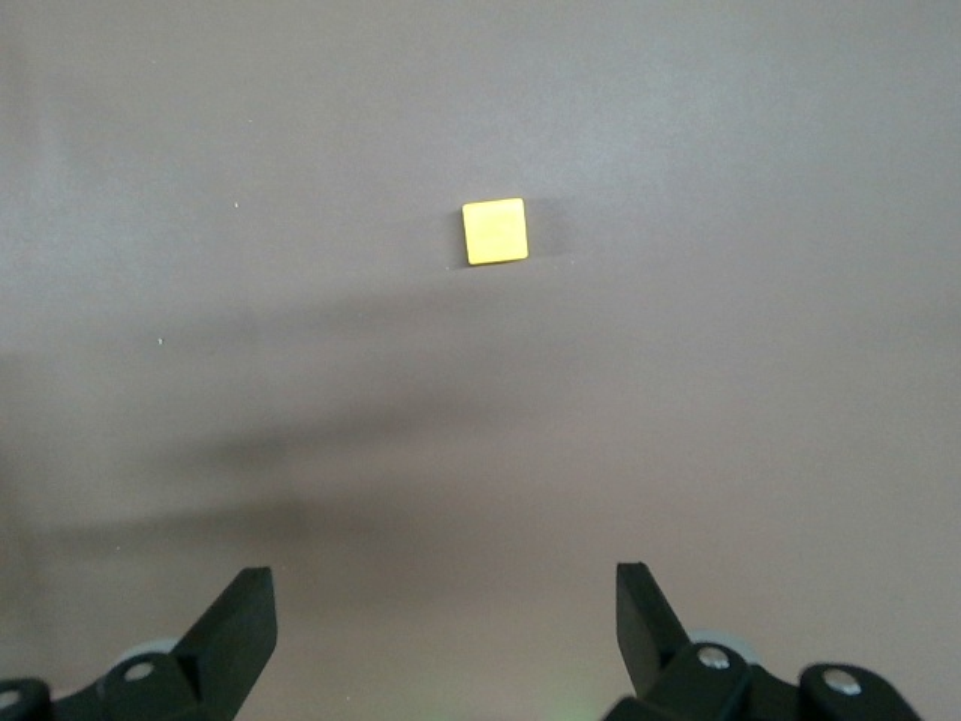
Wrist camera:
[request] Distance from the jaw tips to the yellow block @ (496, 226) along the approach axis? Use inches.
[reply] 13.4 inches.
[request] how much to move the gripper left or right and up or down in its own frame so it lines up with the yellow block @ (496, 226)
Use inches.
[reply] 0.9 inches to the right, 5.3 inches up.
